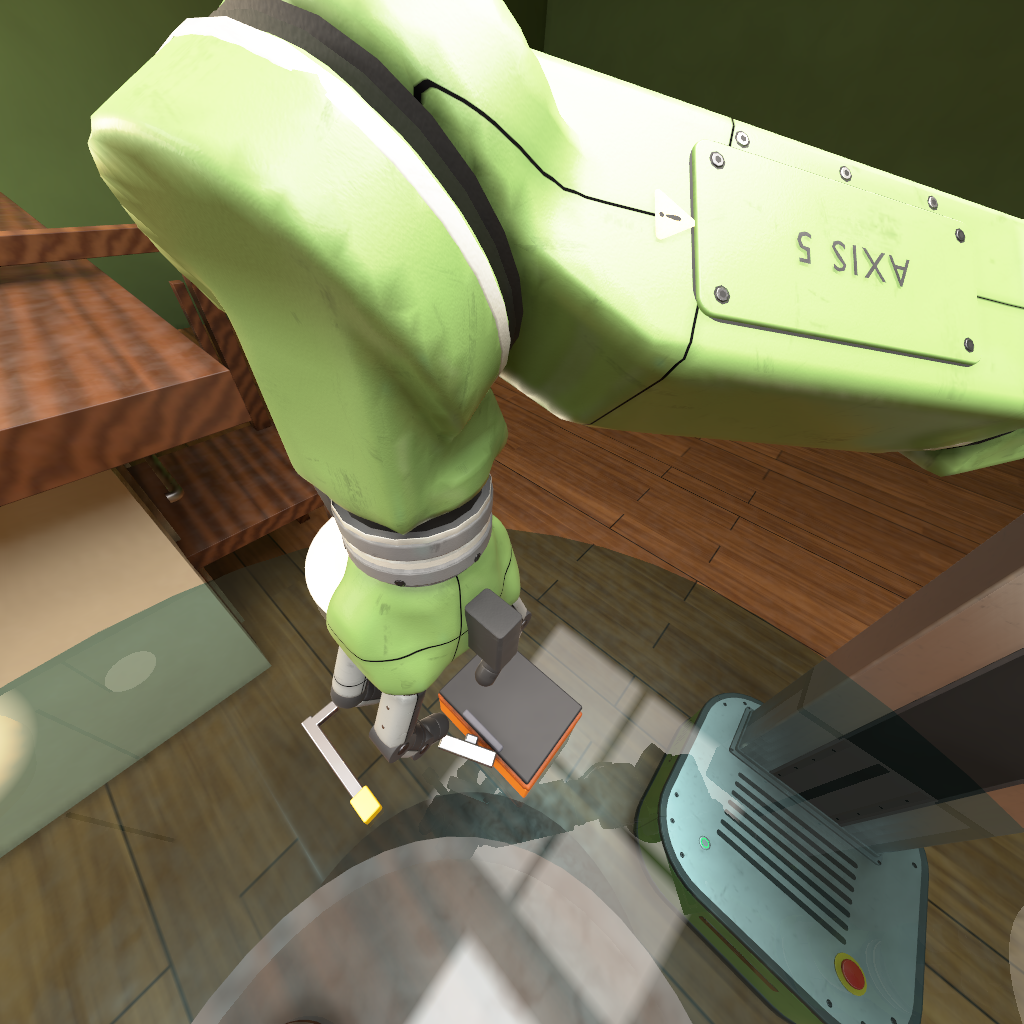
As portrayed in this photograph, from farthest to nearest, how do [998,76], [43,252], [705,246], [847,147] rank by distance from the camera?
[847,147] → [998,76] → [43,252] → [705,246]

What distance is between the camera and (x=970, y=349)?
10.7 centimetres

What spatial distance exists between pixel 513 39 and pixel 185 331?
4.014m

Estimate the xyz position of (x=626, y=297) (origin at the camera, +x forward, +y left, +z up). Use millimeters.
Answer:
(81, -24, 44)

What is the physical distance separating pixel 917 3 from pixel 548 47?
3.057 meters

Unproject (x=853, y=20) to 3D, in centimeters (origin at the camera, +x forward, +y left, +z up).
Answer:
(275.2, -241.4, 347.5)

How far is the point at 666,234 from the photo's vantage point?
0.275 ft

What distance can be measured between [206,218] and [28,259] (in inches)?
51.32

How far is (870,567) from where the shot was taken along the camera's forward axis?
167.4 centimetres

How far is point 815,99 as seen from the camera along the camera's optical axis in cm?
303.3

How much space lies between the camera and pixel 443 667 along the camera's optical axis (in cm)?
17.2

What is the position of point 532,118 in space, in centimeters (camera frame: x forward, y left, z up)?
(7.0, -0.4, 7.1)

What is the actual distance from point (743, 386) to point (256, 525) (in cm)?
119.0

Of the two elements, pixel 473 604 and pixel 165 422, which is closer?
pixel 473 604

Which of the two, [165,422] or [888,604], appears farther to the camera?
[888,604]

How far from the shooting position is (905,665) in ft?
1.815

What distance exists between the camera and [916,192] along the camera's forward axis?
0.107 metres

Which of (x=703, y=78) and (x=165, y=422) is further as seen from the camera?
(x=703, y=78)

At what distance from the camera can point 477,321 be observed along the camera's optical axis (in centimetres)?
7.5

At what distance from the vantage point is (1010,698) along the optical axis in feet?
1.604

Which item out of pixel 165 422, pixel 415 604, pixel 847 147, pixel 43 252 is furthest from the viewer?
pixel 847 147

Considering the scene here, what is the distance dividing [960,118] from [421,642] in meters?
4.845

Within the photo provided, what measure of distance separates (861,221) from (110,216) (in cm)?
395.4
